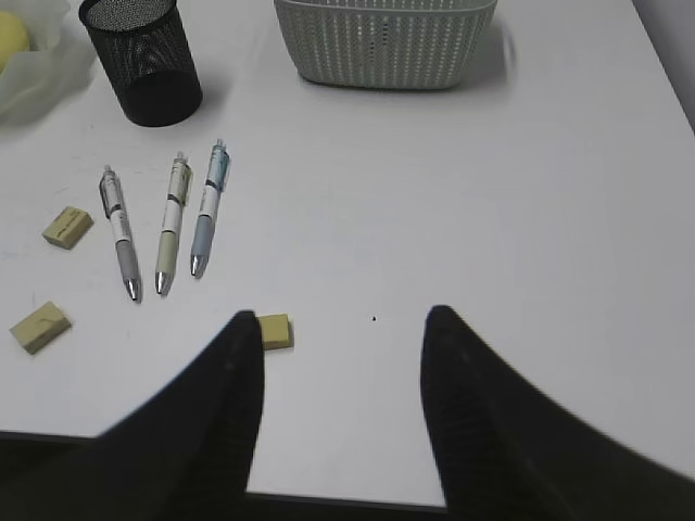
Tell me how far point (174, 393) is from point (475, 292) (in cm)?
32.6

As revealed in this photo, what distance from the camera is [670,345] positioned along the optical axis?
36.0 centimetres

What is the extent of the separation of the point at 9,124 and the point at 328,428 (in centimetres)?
42.6

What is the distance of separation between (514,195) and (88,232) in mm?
347

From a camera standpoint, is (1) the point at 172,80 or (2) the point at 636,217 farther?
(1) the point at 172,80

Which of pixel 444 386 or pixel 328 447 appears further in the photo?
pixel 328 447

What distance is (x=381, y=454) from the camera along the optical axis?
324 millimetres

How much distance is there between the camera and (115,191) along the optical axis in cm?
45.5

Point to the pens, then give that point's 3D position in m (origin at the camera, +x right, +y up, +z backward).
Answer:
(172, 217), at (-0.144, 0.018, -0.432)

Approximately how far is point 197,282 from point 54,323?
0.318 feet

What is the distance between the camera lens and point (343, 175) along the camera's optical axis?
0.46 metres

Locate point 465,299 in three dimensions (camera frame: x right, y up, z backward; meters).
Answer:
(0.083, -0.042, -0.385)

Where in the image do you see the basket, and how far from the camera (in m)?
(380, 45), 0.479 m

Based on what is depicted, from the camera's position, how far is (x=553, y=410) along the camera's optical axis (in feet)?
0.26

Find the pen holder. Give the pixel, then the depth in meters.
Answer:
(142, 60), 0.455 meters

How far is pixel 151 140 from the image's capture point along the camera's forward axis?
494 millimetres

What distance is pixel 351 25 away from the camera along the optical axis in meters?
0.47

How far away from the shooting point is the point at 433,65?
496 mm

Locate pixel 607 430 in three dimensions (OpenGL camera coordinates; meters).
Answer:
(0.158, -0.116, -0.329)

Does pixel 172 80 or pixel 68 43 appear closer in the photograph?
pixel 172 80
